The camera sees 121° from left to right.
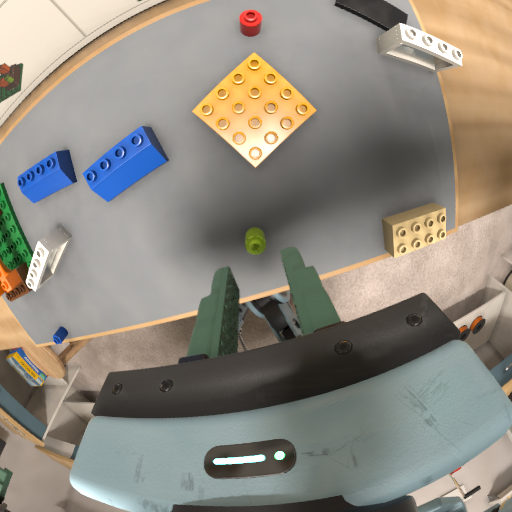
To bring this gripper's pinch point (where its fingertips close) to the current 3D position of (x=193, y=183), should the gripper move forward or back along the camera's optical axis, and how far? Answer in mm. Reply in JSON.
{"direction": "forward", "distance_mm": 25}

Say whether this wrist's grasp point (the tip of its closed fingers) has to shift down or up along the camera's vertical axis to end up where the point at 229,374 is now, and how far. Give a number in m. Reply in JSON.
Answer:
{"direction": "down", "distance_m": 0.022}

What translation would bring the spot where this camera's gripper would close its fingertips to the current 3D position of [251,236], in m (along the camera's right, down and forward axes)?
(-0.005, -0.024, 0.025)

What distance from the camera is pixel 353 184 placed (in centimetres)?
18.0

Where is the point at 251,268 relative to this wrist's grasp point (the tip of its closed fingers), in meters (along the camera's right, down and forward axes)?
(-0.006, 0.001, 0.058)

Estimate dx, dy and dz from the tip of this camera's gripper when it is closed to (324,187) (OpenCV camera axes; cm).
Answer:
(5.2, -6.4, 2.9)

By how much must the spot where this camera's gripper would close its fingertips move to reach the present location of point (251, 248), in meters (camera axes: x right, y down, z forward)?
(-0.005, -0.015, 0.025)

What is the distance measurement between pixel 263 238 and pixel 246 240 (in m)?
0.013

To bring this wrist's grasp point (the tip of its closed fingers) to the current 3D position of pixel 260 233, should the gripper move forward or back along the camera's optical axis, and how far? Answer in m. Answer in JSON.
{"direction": "forward", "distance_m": 0.032}

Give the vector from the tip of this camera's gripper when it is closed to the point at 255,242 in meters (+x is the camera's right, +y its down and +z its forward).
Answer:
(-0.002, -0.019, 0.023)

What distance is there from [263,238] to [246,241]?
0.042 ft

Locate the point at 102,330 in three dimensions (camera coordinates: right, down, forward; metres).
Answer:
(-0.185, 0.090, 0.242)

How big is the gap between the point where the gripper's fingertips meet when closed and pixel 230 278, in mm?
21

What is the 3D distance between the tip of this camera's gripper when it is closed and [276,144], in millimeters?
91

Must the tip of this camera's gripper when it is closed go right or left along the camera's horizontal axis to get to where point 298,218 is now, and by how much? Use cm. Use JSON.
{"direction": "right", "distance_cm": 3.2}

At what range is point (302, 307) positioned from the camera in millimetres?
94

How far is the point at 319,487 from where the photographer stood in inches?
1.06

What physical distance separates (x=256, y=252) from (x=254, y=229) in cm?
2.2

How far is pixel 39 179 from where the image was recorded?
0.145 meters

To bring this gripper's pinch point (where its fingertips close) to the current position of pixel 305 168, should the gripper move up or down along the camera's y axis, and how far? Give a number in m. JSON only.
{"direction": "up", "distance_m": 0.077}
